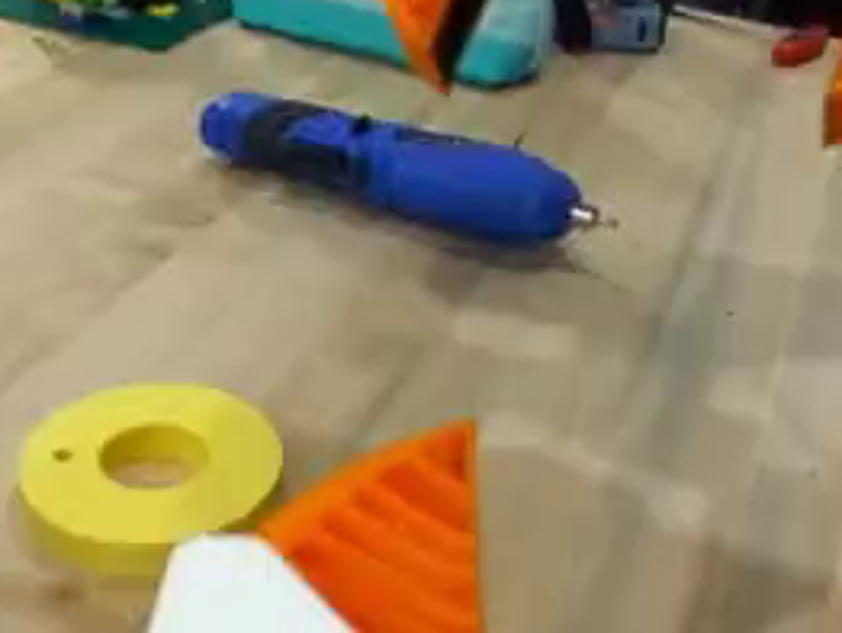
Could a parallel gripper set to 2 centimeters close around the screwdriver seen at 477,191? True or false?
false
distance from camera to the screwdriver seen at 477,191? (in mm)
about 570 millimeters
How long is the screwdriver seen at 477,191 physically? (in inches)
about 8.5 inches
